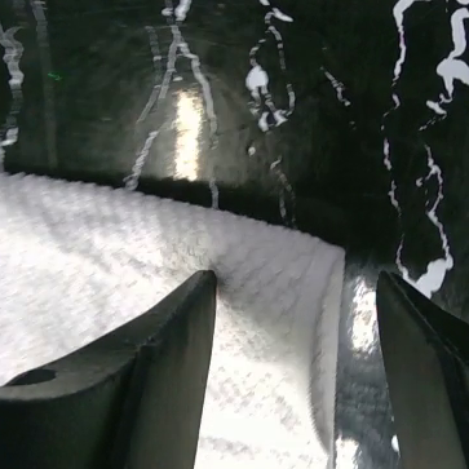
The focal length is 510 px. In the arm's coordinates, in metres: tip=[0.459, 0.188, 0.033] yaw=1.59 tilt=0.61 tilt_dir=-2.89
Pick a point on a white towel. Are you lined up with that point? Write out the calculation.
White towel: pixel (9, 270)
Spot straight below the gripper: (301, 269)
Gap right in the image ≈ -0.104 m
Gap up in the image ≈ -0.006 m
Image right, in the arm's axes = (cos(yaw), sin(yaw)) = (cos(1.59), sin(1.59)) = (-0.019, 1.000)
Image up, in the arm's axes = (-sin(yaw), cos(yaw)) = (-1.000, -0.019)
Move = gap right × image right + gap up × image up = -0.104 × (-0.019, 1.000) + (-0.006) × (-1.000, -0.019) = (0.008, -0.104) m
Target = tip + move = (0.459, 0.188) + (0.008, -0.104) = (0.467, 0.084) m
Distance to move = √(0.008² + (-0.104)²) = 0.104 m
Lined up (within 0.02 m)? 0.104 ≥ 0.02, so no
